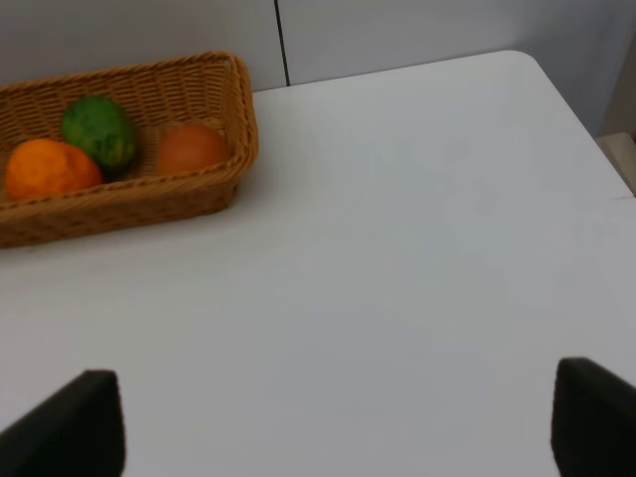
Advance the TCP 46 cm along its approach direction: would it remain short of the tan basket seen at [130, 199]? No.
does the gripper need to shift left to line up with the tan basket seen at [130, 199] Yes.
